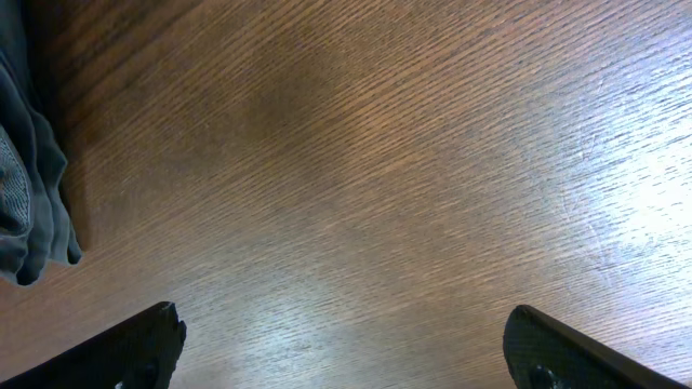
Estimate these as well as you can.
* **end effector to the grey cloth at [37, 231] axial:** 11.6cm
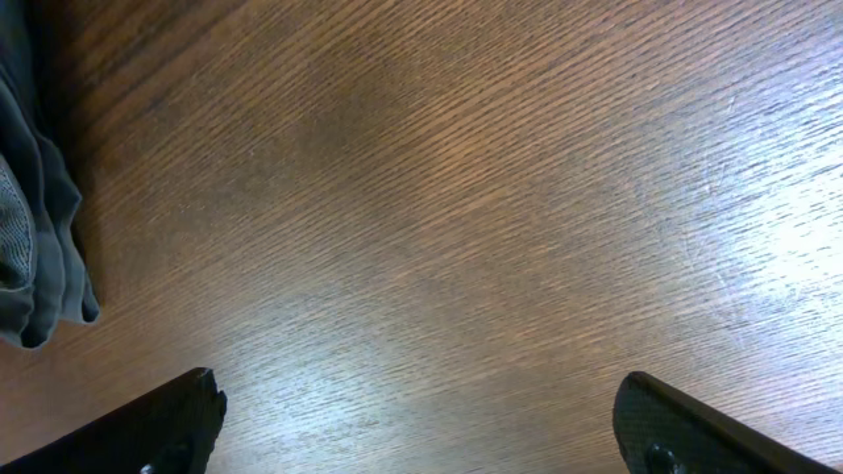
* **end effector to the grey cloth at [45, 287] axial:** 11.6cm
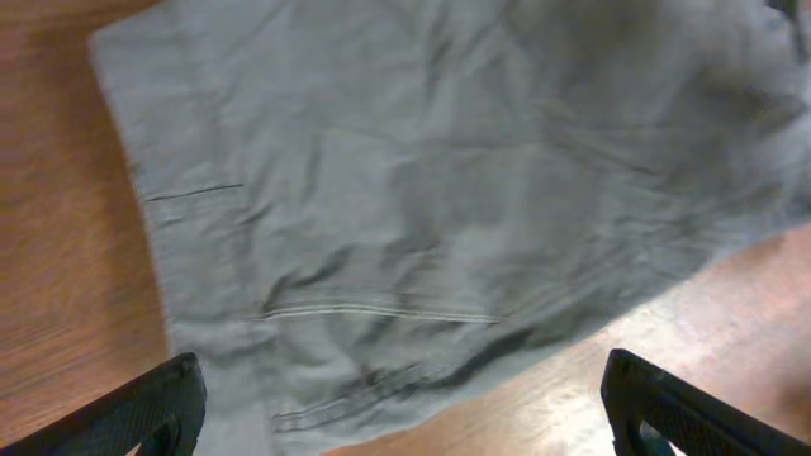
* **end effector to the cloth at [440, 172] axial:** 16.6cm
